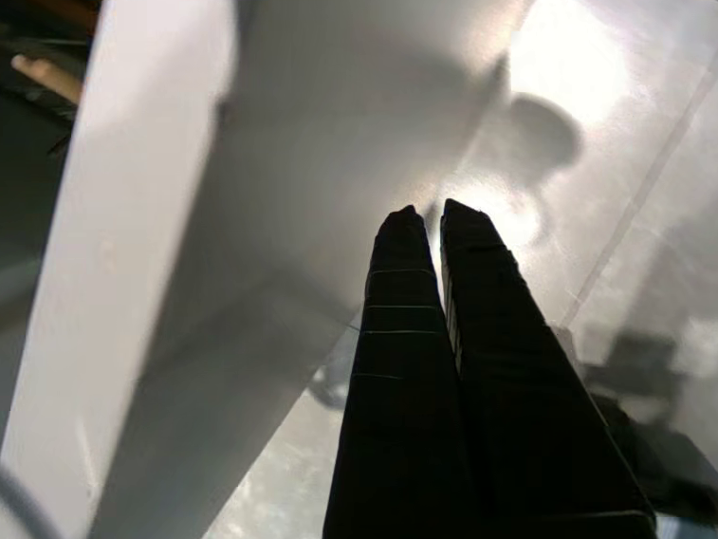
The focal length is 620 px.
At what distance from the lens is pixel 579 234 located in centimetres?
83.3

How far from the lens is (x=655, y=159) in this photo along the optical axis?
0.778m

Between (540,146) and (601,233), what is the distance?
147mm

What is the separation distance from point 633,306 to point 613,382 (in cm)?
12.1

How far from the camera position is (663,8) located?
0.725 metres

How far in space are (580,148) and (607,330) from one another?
26.3 centimetres

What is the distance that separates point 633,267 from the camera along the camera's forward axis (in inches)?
32.56

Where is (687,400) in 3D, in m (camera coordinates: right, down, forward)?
(0.471, 0.189, 0.864)

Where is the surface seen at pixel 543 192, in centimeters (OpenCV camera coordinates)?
(25.1, -10.6, 82.8)

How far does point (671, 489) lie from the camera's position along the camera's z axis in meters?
0.682

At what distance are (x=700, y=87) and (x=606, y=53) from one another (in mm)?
123

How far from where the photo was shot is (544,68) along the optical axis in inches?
30.76

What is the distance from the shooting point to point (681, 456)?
35.12 inches

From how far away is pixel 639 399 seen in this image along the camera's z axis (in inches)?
34.72

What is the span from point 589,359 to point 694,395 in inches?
6.13

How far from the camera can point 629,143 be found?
781 mm

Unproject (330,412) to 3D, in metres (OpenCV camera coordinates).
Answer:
(-0.048, 0.231, 1.011)
